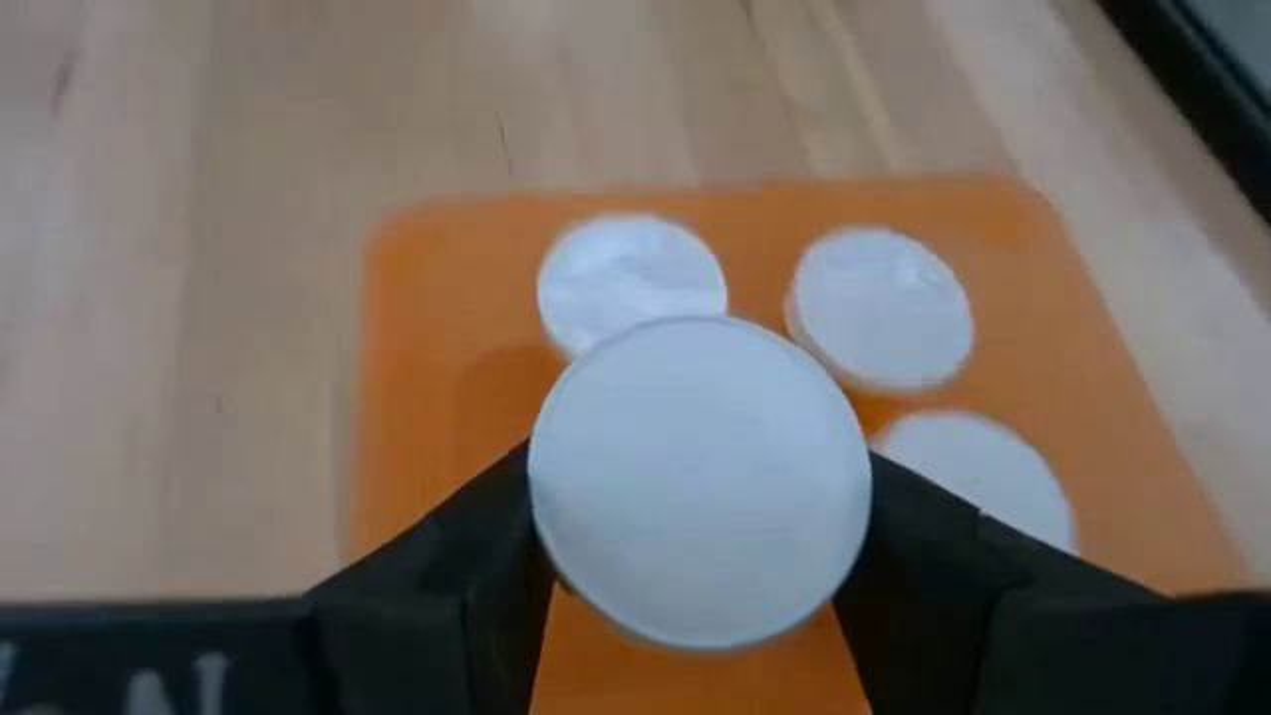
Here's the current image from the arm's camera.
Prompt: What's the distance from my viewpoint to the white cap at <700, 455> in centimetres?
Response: Approx. 9.1 centimetres.

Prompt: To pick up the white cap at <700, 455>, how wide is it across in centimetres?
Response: Approx. 4.6 centimetres.

